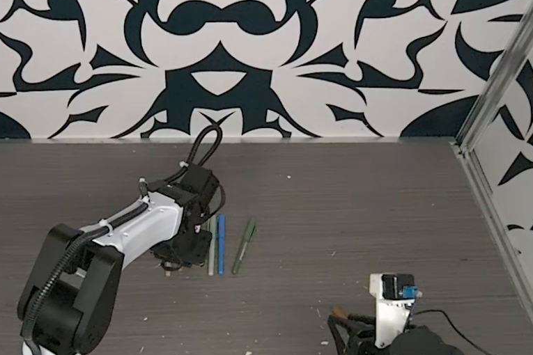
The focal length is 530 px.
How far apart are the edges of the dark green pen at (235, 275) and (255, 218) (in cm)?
13.1
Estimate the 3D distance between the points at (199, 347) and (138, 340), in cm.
10.9
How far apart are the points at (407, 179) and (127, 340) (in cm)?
73.0
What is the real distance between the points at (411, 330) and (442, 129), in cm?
85.8
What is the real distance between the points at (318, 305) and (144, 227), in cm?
44.6
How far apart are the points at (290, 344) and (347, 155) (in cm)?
51.8
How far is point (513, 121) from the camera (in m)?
1.131
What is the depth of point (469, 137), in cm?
126.1
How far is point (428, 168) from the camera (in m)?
1.236
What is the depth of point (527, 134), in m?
1.073
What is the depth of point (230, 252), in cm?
104.4
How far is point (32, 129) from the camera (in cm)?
127.0
